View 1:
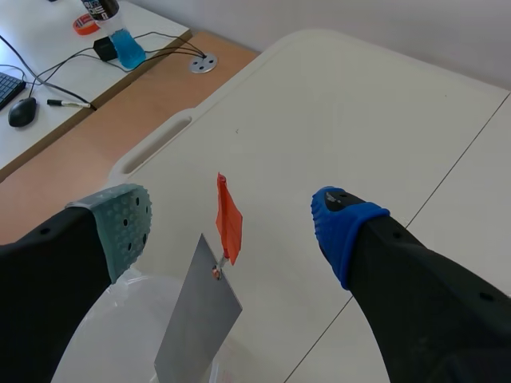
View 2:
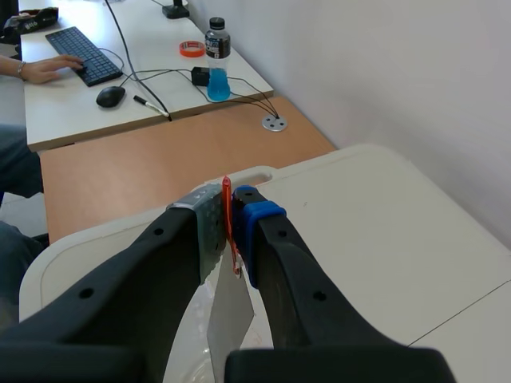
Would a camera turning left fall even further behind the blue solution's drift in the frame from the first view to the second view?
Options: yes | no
yes
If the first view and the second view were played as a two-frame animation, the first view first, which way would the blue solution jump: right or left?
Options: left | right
right
